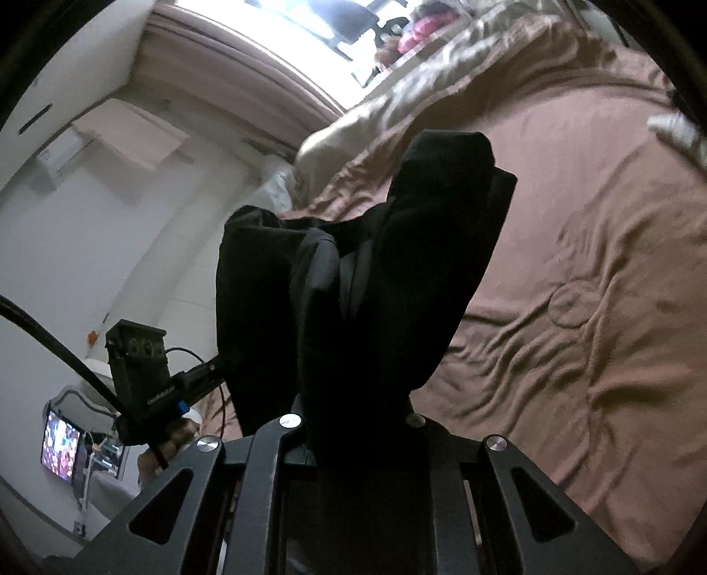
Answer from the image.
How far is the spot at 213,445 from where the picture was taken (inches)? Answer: About 2.6 inches
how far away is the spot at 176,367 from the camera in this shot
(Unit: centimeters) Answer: About 118.5 centimeters
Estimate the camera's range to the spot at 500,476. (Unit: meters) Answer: About 0.054 meters
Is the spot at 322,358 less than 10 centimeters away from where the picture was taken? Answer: Yes
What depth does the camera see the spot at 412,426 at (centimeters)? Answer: About 8.1 centimeters
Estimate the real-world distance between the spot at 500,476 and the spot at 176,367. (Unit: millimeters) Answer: About 1496 millimeters
